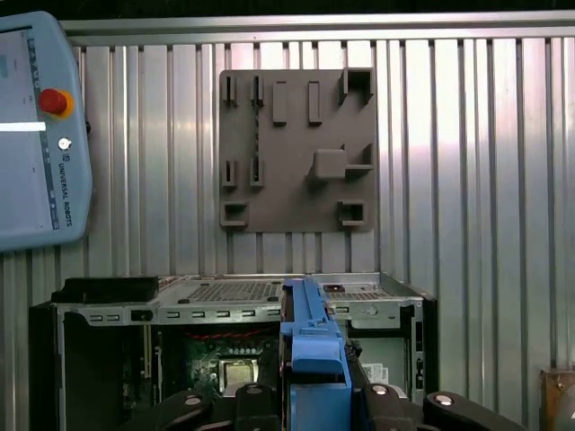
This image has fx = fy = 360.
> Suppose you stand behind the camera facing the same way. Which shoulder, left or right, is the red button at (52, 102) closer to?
Left.
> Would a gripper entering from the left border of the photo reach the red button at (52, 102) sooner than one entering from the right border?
Yes.
